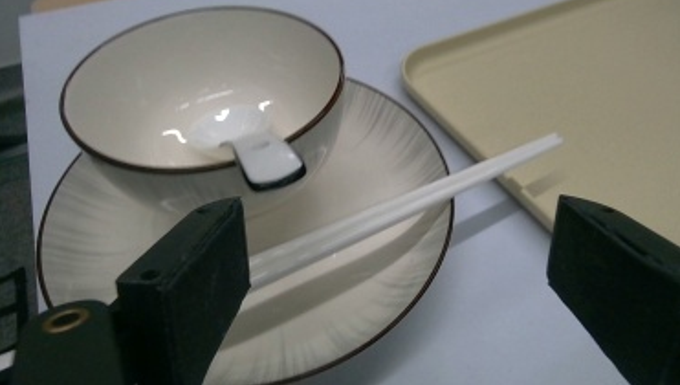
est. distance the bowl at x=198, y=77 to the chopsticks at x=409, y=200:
0.127 metres
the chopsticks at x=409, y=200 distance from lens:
0.167 metres
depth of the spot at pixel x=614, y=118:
0.251 metres
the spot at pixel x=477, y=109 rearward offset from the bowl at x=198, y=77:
0.048 metres
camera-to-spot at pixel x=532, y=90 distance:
0.269 metres
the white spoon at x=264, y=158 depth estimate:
0.118 metres
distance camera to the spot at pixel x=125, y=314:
0.066 metres
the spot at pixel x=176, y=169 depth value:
0.135 metres
